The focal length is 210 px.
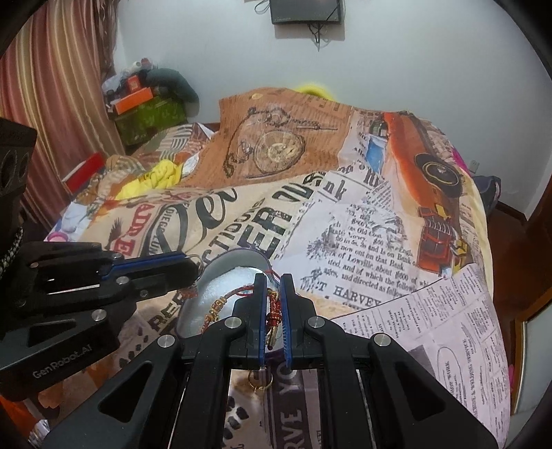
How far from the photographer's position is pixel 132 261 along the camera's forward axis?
10.5cm

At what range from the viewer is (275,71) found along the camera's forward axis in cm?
108.5

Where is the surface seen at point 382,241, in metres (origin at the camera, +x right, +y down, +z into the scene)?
(0.127, 0.015, 0.215)

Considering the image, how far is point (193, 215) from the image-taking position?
28.9 cm

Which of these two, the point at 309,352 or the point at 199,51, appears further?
the point at 199,51

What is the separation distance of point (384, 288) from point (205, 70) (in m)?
1.673

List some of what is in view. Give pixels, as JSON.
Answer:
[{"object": "red-and-gold beaded bracelet", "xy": [272, 313]}, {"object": "small gold ring", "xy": [259, 380]}]

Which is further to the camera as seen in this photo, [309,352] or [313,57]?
[313,57]

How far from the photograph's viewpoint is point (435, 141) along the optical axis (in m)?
0.434

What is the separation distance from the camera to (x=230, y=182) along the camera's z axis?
49.5 cm

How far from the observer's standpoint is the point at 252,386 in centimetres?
12.9

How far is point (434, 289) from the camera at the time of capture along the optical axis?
168mm

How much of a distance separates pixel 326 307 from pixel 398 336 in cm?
7.4

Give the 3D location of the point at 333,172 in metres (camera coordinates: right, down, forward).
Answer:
(0.108, -0.094, 0.338)

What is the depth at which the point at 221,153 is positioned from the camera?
0.549 m

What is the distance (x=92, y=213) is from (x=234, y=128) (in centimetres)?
58.6

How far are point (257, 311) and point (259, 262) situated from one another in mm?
97

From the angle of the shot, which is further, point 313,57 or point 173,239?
point 313,57
